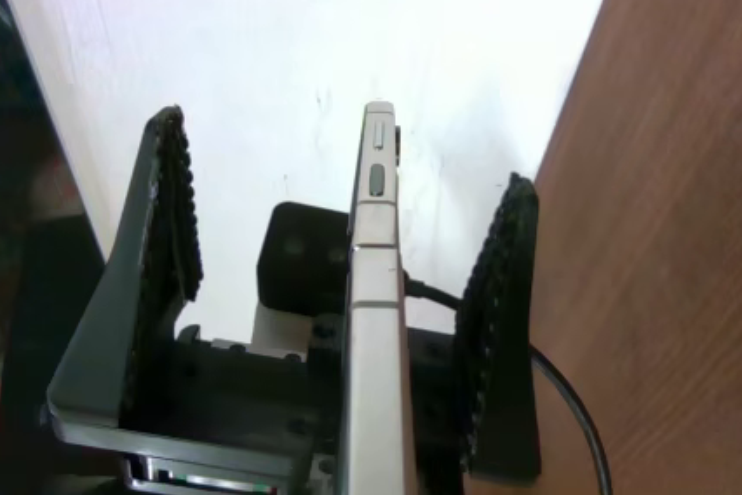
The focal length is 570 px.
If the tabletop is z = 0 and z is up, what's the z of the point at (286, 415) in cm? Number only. 26.4
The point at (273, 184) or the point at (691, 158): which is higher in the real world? point at (273, 184)
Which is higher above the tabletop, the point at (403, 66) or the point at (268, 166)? point at (268, 166)
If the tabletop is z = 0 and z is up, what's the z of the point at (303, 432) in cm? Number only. 26.0
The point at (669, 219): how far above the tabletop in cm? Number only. 0.0
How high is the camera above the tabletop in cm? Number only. 27.3
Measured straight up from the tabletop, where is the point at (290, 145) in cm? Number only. 22.3
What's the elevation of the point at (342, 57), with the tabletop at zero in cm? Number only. 18.7
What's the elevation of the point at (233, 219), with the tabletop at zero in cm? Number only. 27.1
